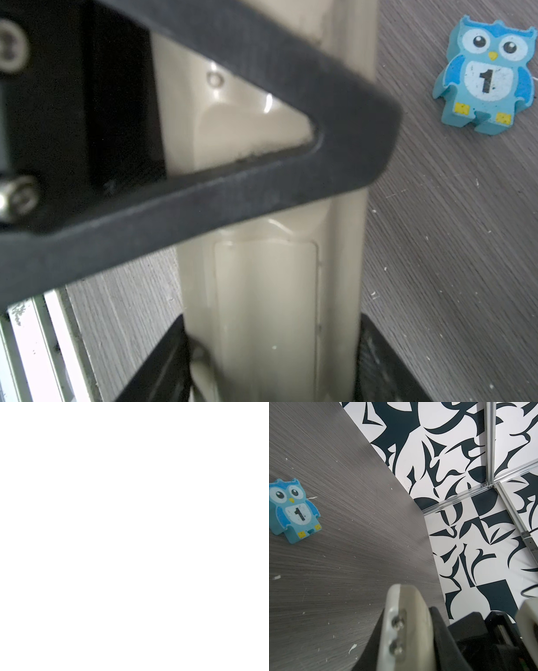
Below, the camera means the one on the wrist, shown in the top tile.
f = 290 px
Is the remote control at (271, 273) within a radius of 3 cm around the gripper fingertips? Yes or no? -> no
